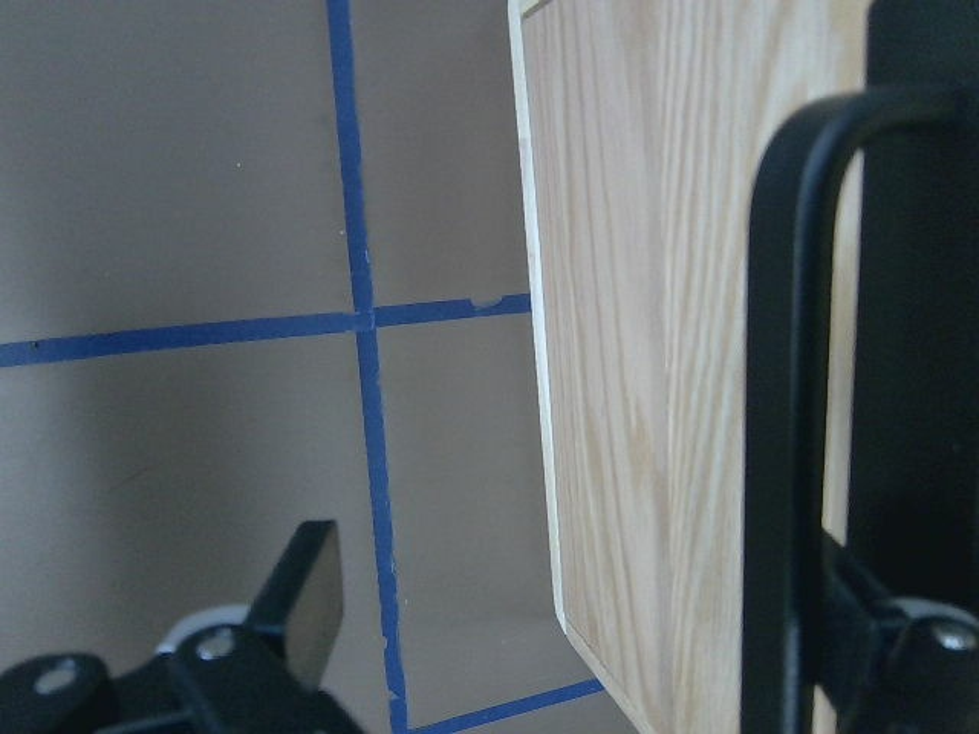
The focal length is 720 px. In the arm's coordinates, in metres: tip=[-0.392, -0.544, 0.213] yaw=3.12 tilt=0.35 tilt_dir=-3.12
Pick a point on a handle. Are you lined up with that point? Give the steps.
Handle: at (780, 428)
Where the gripper would land: (389, 372)
Gap right in the image ≈ 0.018 m
Gap up in the image ≈ 0.036 m, ignoring height (the point only appears below the landing spot because of the viewpoint)
Image right, in the arm's axes = (cos(yaw), sin(yaw)) = (cos(3.12), sin(3.12)) = (-1.000, 0.022)
Image up, in the arm's axes = (-sin(yaw), cos(yaw)) = (-0.022, -1.000)
Move = gap right * image right + gap up * image up = 0.018 * (-1.000, 0.022) + 0.036 * (-0.022, -1.000) = (-0.019, -0.036) m
New position = tip + move = (-0.392, -0.544) + (-0.019, -0.036) = (-0.411, -0.580) m
Length of the move = sqrt((-0.019)^2 + (-0.036)^2) = 0.041 m
Lined up (within 0.02 m)? 0.041 >= 0.02, so no
